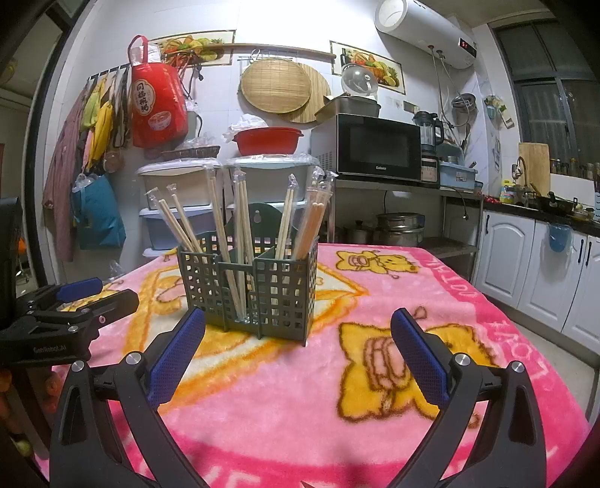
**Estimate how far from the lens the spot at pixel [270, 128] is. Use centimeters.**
79 centimeters

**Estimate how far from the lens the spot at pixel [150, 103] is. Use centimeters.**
69 centimeters

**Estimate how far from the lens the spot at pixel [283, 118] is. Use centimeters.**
109 centimeters

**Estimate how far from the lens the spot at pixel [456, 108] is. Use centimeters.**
132 centimeters

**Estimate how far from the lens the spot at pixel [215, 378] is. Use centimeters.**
20 centimeters

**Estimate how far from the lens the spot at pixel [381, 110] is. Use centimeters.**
125 centimeters

